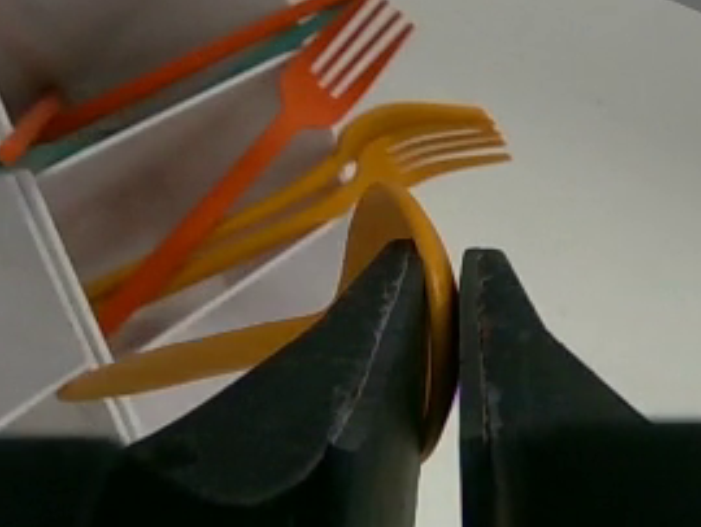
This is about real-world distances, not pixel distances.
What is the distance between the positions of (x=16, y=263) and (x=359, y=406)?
0.646 ft

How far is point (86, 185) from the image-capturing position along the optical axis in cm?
29.7

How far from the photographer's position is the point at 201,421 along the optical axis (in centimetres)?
8.7

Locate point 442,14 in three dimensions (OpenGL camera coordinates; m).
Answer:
(0.046, 0.124, -0.497)

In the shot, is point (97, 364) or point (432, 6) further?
point (432, 6)

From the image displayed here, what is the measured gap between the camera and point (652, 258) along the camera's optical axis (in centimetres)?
52.8

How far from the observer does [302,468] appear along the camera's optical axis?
7.5 cm

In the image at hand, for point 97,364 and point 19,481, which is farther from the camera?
point 97,364

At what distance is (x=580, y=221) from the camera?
50.7 centimetres

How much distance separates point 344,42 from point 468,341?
0.20 meters

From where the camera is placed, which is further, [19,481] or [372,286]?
[372,286]

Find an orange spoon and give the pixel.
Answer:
(183, 367)

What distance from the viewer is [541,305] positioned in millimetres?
479

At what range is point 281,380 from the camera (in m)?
0.10

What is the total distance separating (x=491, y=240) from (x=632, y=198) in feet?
0.35

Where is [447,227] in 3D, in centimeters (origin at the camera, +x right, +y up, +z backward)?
(4.5, 1.7, -46.2)

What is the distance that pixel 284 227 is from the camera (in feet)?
1.04

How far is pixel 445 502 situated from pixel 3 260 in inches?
8.65
